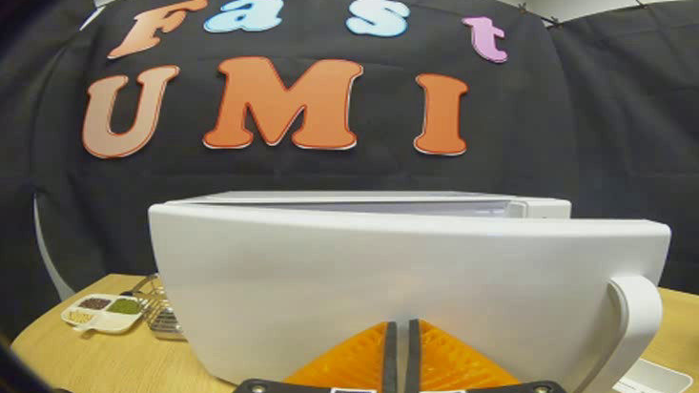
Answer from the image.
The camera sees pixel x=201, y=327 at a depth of 22cm.
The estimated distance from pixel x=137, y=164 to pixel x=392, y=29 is 80cm.
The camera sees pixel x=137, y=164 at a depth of 64cm.
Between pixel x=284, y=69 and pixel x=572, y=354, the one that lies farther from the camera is pixel x=284, y=69.
